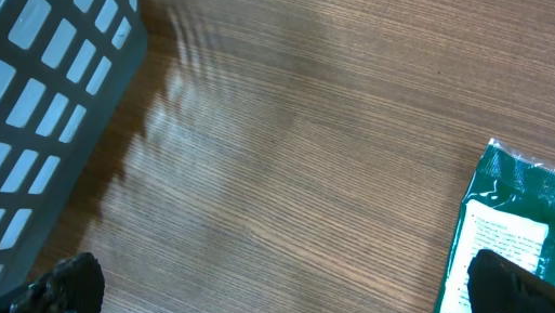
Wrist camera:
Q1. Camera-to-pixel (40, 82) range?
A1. 19.4 cm.

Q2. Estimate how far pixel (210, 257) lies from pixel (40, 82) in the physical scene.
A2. I'd say 15.5 cm.

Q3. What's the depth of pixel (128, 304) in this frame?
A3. About 25.9 cm.

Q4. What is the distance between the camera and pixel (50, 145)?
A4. 22.3 cm.

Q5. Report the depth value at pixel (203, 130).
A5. 28.1 cm or so.

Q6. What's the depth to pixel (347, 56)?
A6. Pixel (347, 56) sits about 28.2 cm away.

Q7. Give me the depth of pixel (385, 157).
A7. That's 26.1 cm.

